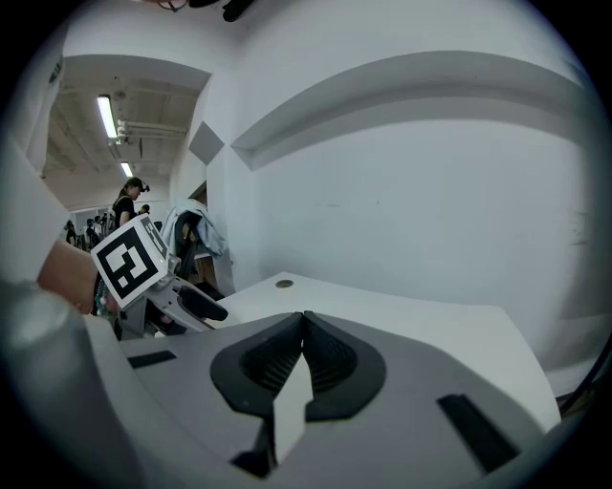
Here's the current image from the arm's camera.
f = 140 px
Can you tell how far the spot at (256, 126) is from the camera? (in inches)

It's about 23.8 in away.

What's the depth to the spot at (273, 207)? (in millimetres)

It's 807 mm away.

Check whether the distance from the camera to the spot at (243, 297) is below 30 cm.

no

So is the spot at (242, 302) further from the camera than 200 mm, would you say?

yes

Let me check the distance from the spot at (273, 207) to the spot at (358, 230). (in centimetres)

It comes to 49.9 cm.

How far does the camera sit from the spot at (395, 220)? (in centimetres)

About 46.4 cm from the camera.

